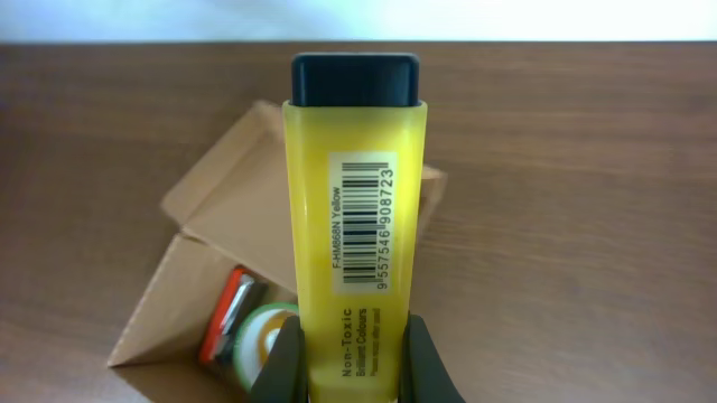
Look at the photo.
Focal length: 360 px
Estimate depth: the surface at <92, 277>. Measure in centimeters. 45.7 cm.
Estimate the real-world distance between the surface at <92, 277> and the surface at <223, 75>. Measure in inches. 12.2 in.
